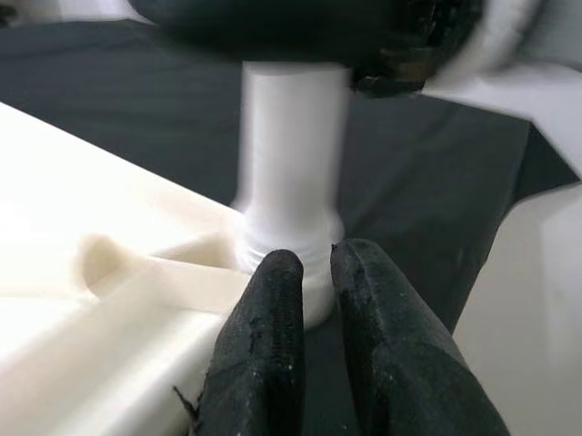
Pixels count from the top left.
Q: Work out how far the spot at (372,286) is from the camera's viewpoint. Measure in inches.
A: Approximately 3 inches
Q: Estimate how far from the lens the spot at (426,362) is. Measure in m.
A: Approximately 0.06 meters
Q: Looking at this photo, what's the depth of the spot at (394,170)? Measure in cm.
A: Approximately 37 centimeters
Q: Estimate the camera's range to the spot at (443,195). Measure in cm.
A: Approximately 34 centimeters
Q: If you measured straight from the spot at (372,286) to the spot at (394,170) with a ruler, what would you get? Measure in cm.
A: Approximately 32 centimeters
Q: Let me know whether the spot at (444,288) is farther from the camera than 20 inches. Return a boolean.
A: False
